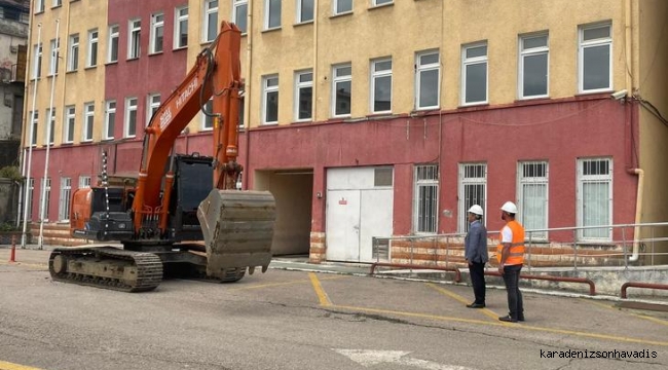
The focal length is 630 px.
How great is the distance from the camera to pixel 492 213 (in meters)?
16.9

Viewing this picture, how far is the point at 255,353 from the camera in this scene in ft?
24.1

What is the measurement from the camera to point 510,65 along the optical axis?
55.6 feet

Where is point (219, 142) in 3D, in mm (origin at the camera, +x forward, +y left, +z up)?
(10836, 1976, 736)

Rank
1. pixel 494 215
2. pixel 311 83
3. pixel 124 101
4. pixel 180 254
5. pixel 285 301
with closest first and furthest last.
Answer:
pixel 285 301, pixel 180 254, pixel 494 215, pixel 311 83, pixel 124 101

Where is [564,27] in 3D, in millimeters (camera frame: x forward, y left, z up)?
(16109, -5916, 4045)

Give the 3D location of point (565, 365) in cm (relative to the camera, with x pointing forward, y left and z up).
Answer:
(710, -262, -204)

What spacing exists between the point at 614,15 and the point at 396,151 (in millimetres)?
6824

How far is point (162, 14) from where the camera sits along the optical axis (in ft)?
86.2

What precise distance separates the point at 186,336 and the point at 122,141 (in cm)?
2029

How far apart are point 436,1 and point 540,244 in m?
7.65

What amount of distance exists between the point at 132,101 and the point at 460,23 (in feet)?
50.8

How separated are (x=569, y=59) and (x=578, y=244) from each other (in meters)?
4.69

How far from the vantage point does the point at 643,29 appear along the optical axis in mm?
15602

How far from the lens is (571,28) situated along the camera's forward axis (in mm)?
16000

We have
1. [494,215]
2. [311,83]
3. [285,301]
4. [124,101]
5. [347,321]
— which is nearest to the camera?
[347,321]

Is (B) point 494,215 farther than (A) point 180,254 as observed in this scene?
Yes

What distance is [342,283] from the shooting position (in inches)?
591

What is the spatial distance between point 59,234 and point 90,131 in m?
4.89

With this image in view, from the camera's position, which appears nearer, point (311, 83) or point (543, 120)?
point (543, 120)

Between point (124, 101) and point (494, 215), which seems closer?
point (494, 215)

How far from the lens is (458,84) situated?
58.7 ft

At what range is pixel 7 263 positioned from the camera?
18719 millimetres
